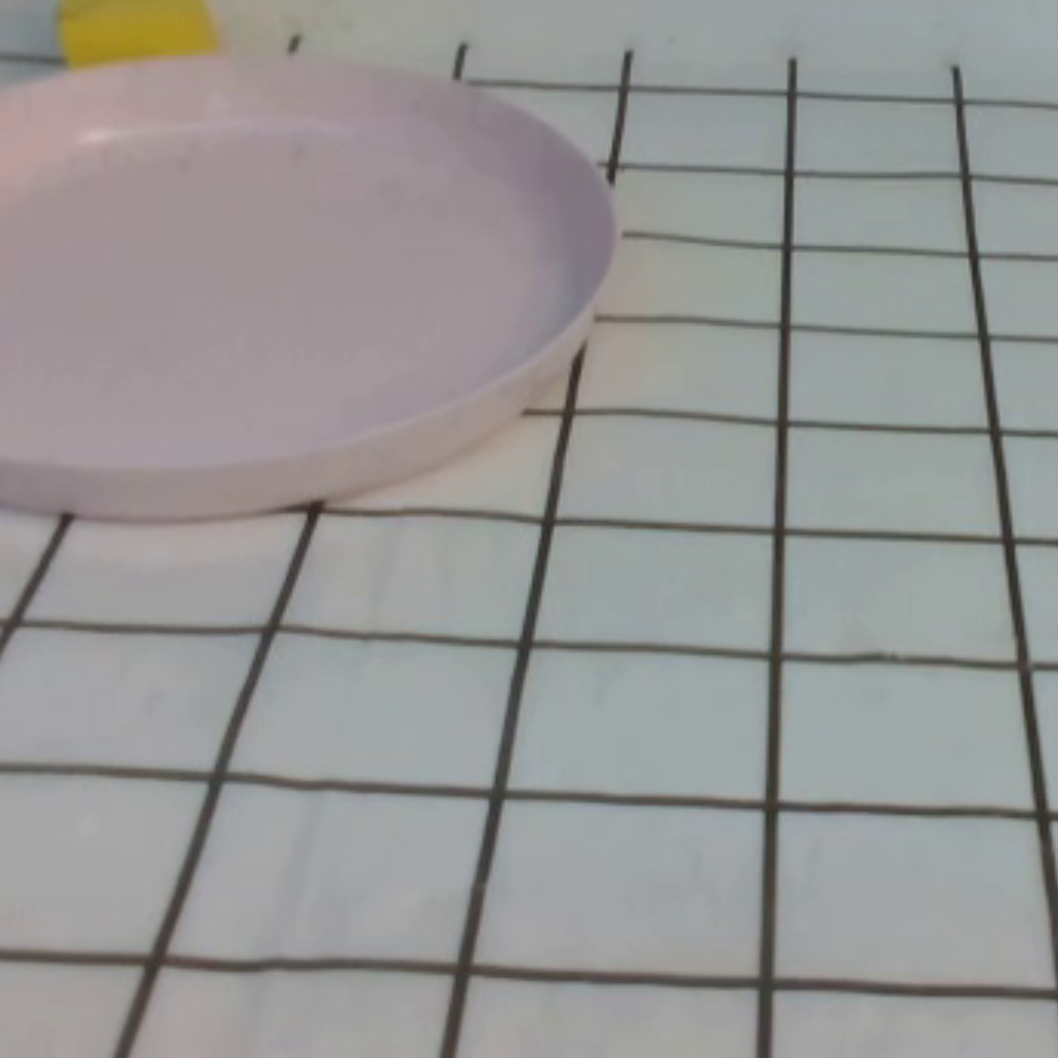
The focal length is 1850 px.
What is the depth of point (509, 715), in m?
0.381
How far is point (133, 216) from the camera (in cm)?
49.0
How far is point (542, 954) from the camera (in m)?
0.338
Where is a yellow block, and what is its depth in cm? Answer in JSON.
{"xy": [127, 7], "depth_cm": 53.3}
